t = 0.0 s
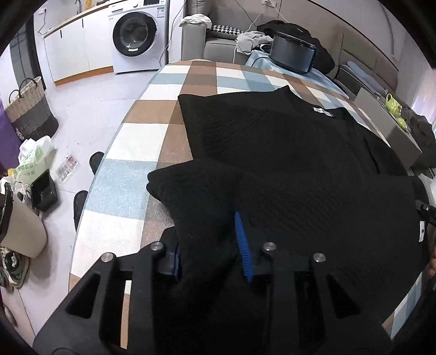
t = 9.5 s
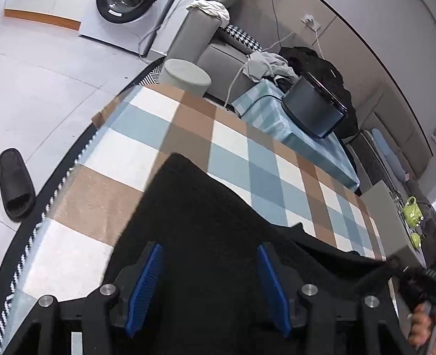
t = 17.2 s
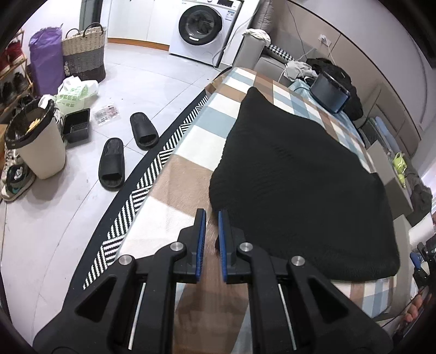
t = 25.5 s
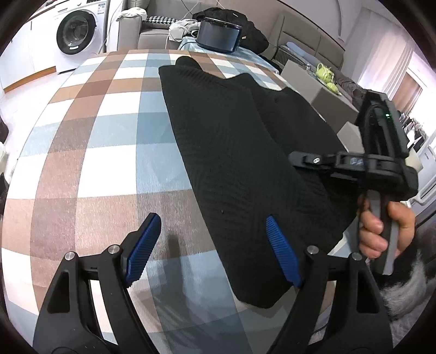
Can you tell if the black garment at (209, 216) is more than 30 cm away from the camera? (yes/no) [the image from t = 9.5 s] no
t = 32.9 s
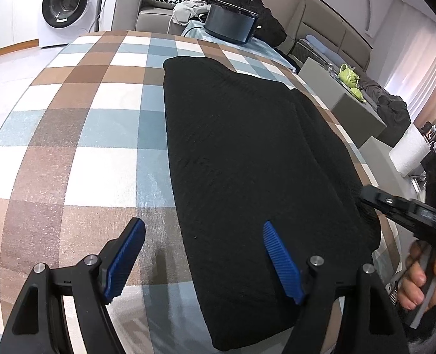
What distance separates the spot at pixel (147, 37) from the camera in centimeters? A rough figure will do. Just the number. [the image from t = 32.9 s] 43
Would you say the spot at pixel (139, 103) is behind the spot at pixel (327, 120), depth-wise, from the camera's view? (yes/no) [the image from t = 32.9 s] no
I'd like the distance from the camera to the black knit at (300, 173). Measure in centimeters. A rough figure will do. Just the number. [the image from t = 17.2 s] 22
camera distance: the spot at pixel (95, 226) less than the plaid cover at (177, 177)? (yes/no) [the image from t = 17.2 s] no
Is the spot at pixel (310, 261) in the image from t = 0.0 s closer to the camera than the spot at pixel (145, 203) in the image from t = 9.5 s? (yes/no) yes
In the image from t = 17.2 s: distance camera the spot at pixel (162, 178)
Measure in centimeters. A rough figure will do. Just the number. 20
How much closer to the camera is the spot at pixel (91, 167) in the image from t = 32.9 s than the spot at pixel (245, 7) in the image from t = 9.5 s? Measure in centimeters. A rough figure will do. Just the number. 156
